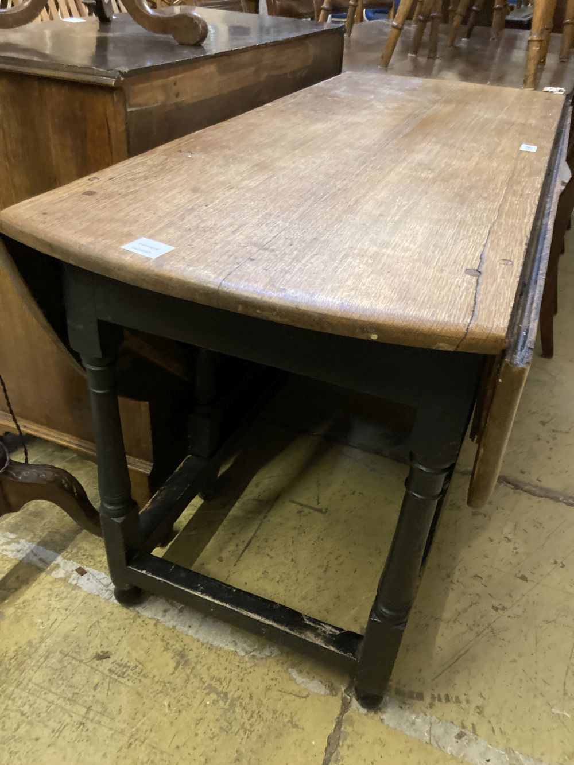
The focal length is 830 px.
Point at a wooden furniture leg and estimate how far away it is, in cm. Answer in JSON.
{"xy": [413, 526], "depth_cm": 126.6}
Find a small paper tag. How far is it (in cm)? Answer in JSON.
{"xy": [147, 247], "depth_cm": 108.3}
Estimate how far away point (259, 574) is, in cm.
174.6
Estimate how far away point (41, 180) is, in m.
1.48
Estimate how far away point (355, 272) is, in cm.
105.2
